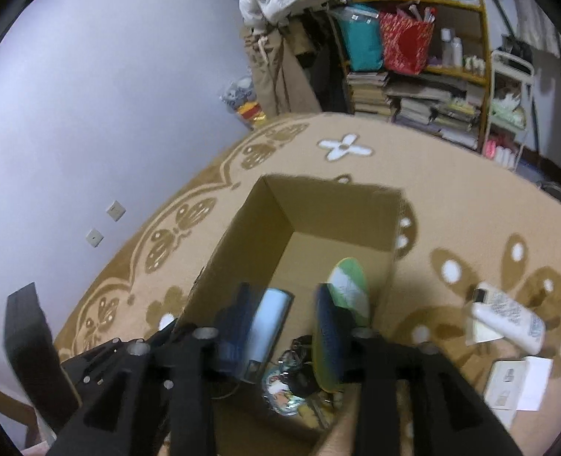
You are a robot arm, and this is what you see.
How far does the surface at (246, 86) lie from the point of view of this shot, in cm? Roughly is fine.
106 cm

depth of the surface at (98, 214)
[cm] Roughly is fine.
93 cm

What distance separates the surface at (246, 86) from the surface at (448, 160), in cm? Roughly is fine.
110 cm

Estimate how far from the lens the surface at (448, 160) is. [cm] Roughly is fine.
30 cm

Need the farther of the surface at (132, 208) and the surface at (403, 78) from the camera.
The surface at (132, 208)

What distance is the surface at (427, 256) from the camera at, in cm? Roughly is fine.
23 cm

